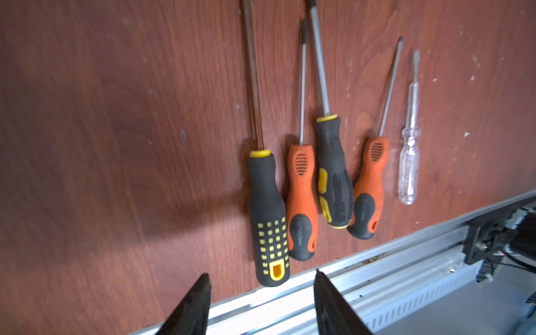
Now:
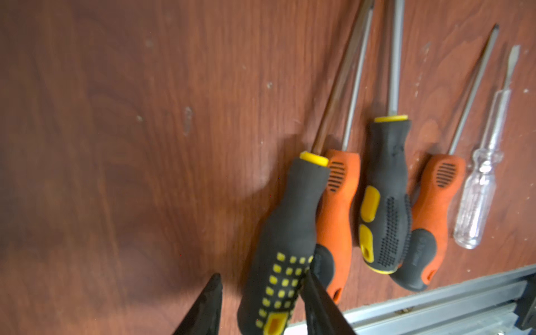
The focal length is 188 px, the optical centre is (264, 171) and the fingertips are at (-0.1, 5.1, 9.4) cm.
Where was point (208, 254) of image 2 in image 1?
[209, 232]
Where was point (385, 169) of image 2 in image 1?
[328, 154]
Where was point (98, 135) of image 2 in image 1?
[123, 158]
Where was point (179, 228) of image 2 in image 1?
[186, 215]
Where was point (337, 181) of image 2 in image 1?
[303, 167]
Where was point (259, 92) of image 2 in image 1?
[231, 112]
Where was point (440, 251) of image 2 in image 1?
[377, 207]
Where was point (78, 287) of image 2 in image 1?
[119, 267]
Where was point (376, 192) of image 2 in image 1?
[324, 171]
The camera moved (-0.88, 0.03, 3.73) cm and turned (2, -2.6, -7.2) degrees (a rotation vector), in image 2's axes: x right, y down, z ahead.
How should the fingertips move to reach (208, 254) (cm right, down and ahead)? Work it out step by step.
Same point in image 1: (209, 232)
Lens distortion: small
With the camera's turn undone = (209, 232) rotated by (-2, 2.6, 7.2) degrees = (210, 232)
Shift in y = 232 - 254 = -22 px
Pixels from centre = 232 - 171 = 61 px
Depth = (focal length * move down - pixels from centre * move ahead) / shift = (188 * 0.03 - 61 * 3.73) / (-22) = (5.64 - 227.53) / (-22) = -221.89 / (-22) = 10.1 cm
Right of the camera ~ -3.0 cm
Down from the camera ~ 4.2 cm
Offset = (right, down, depth) - fingertips = (-3.0, 4.2, 10.1) - (-0.1, 5.1, 9.4) = (-2.9, -0.9, 0.7) cm
Would closing now pinch that exact spot? maybe
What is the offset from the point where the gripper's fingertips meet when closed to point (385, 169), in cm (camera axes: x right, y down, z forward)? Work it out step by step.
Same point in image 1: (328, 154)
Lens distortion: small
With the camera's turn undone = (328, 154) rotated by (-2, 2.6, 7.2) degrees = (339, 169)
Shift in x = 339 - 385 = -46 px
Pixels from centre = 339 - 264 = 75 px
Depth = (focal length * move right - pixels from centre * move ahead) / shift = (188 * (-0.88) - 75 * 3.73) / (-46) = (-165.44 - 279.75) / (-46) = -445.19 / (-46) = 9.7 cm
Right of the camera = (x - centre x) * depth / focal length = (385 - 264) * 9.7 / 188 = 6.2 cm
Down from the camera = (y - centre y) * depth / focal length = (169 - 171) * 9.7 / 188 = -0.1 cm
Offset = (right, down, depth) - fingertips = (6.2, -0.1, 9.7) - (-0.1, 5.1, 9.4) = (6.3, -5.2, 0.3) cm
Would closing now pinch that exact spot? no
